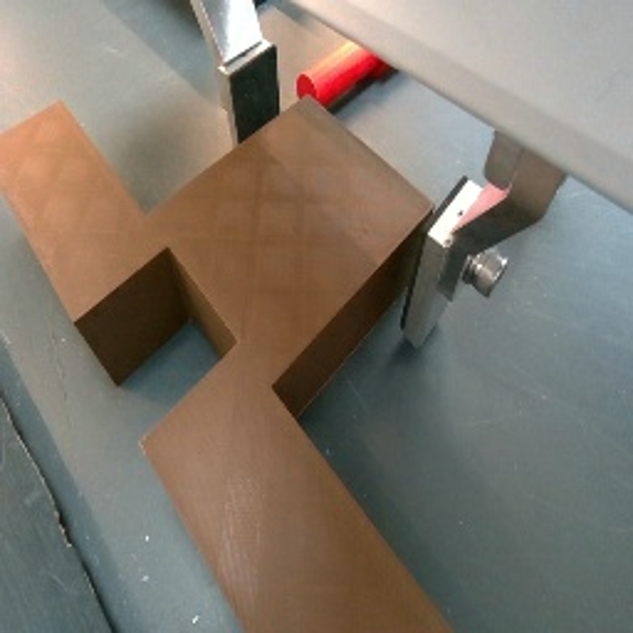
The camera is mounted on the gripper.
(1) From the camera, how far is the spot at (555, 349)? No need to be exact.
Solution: 5 in.
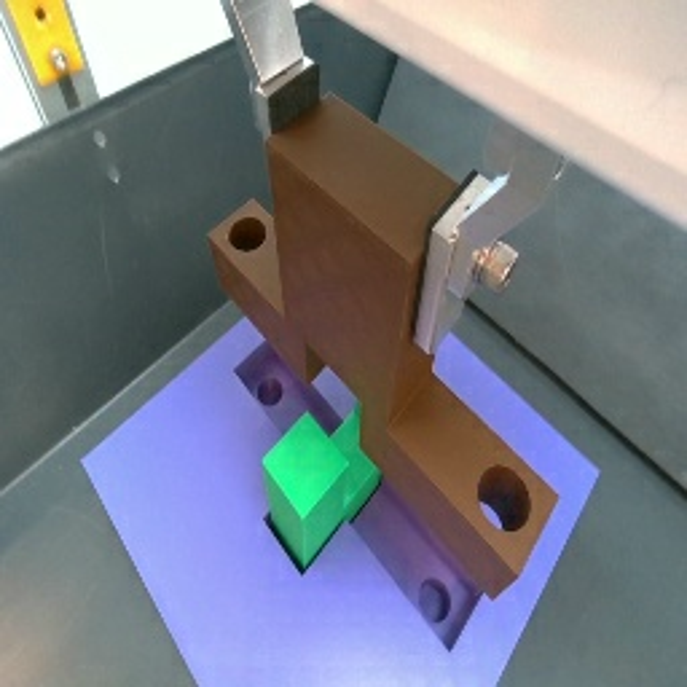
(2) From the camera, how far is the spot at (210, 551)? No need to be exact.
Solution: 9 in.
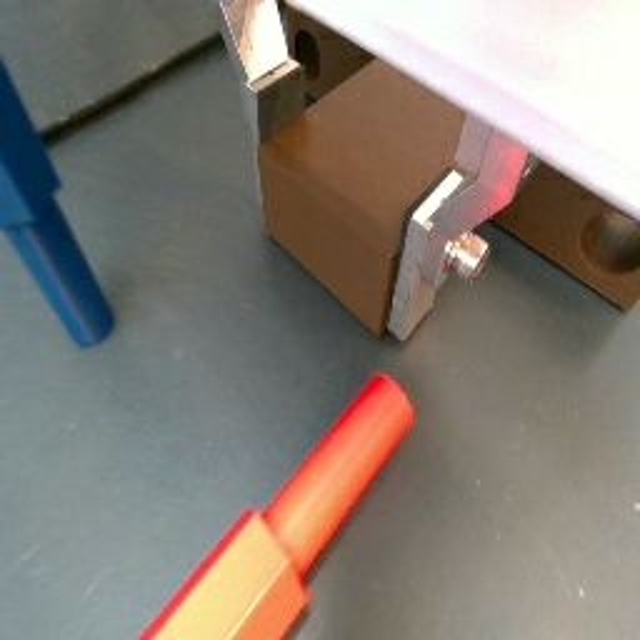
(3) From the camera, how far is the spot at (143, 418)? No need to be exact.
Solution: 5 in.
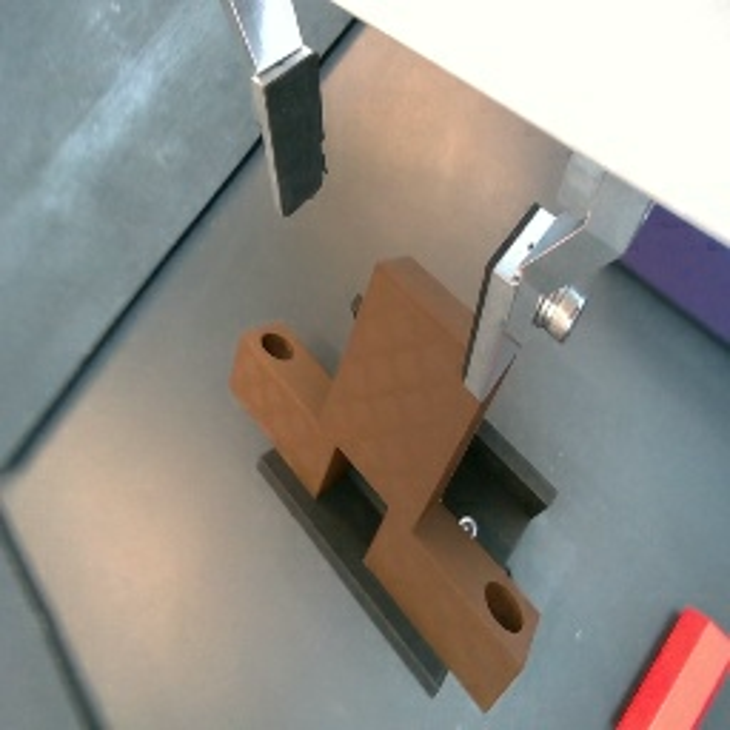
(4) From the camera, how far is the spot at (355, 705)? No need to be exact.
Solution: 9 in.
